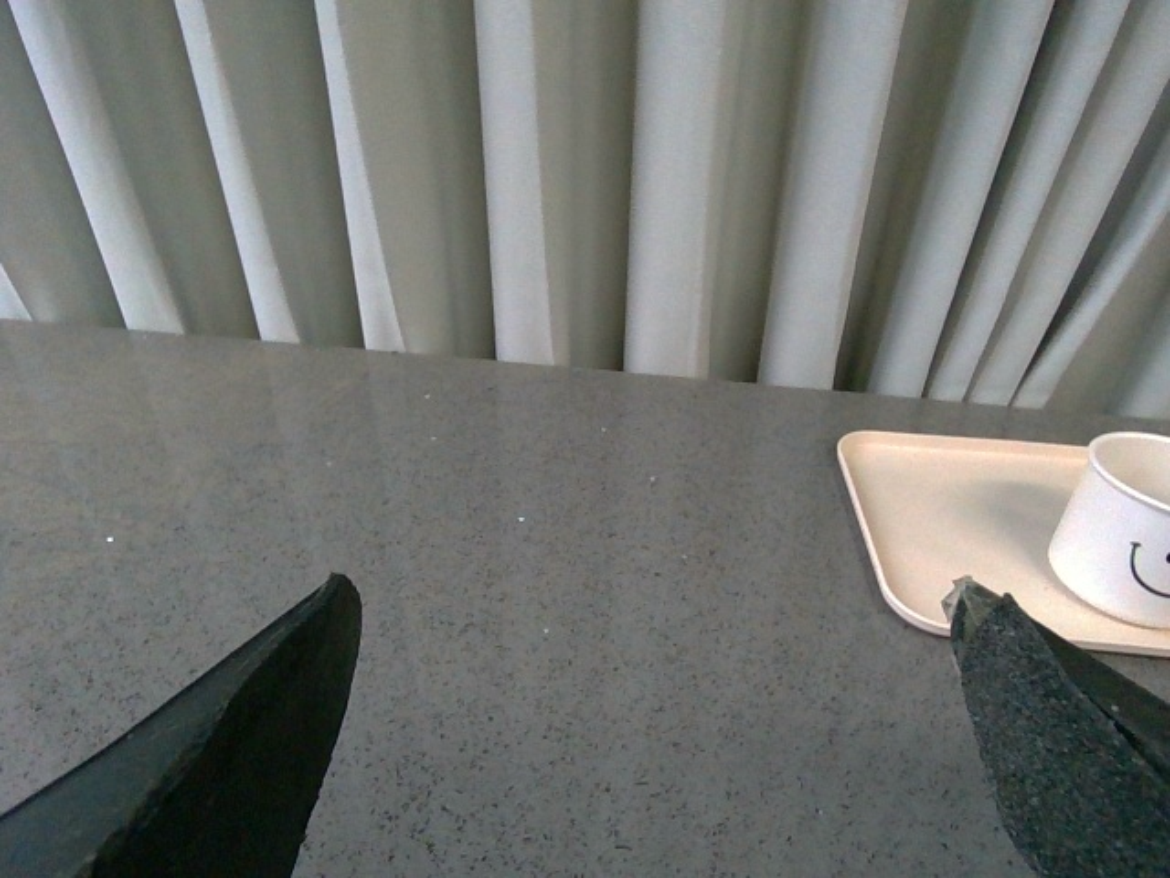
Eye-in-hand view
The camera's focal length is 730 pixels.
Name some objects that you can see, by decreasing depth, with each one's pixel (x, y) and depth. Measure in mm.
1. beige tray: [931, 511], 521 mm
2. white cup: [1110, 544], 405 mm

